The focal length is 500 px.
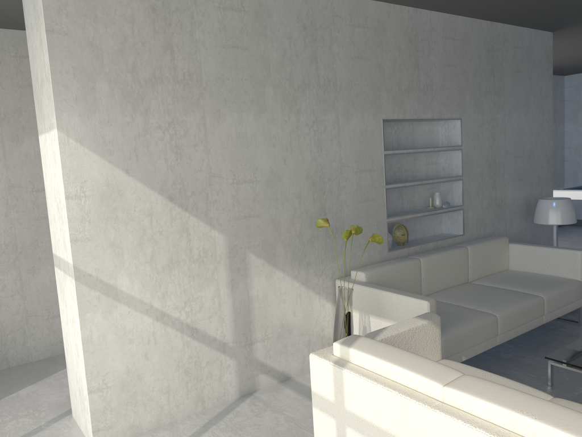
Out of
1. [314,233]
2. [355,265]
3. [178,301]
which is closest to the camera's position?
[178,301]

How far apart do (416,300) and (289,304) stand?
2.76 feet

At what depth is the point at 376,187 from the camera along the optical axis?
368 cm

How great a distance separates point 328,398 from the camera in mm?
2104

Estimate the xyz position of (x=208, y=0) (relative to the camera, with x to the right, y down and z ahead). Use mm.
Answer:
(-464, -1220, 2828)

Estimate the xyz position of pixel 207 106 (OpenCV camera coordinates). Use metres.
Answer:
(-0.47, -0.64, 2.86)

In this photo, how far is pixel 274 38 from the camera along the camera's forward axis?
3.10 m

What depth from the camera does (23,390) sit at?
11.2ft

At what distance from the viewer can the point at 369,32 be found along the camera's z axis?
3.55 m

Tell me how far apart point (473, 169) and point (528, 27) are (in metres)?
1.53

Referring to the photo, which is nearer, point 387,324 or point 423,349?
point 423,349

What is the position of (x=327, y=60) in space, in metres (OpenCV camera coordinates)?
(0.24, -1.05, 3.35)

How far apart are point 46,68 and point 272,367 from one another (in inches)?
84.4

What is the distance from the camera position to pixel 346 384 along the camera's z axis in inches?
78.6

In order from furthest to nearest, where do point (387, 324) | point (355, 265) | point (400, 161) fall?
point (400, 161)
point (355, 265)
point (387, 324)

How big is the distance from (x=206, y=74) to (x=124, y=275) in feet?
3.93

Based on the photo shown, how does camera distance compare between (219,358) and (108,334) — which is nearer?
(108,334)

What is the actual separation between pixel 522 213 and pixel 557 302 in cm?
141

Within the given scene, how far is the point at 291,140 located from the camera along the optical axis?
10.6ft

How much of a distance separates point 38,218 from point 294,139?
213 centimetres

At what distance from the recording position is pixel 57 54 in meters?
2.40

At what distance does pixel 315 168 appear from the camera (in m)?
3.34

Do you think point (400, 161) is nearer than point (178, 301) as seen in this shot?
No
